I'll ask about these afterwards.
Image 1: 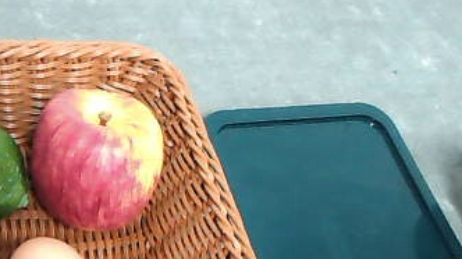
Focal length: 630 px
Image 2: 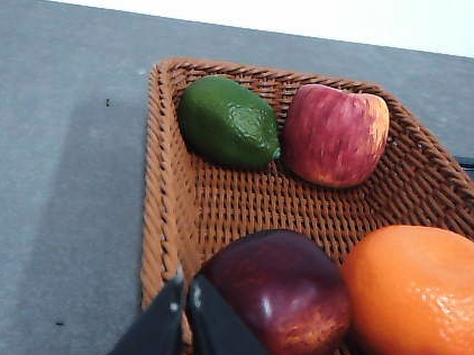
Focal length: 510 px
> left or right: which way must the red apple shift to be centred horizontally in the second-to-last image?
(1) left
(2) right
2
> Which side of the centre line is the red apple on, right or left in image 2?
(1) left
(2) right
2
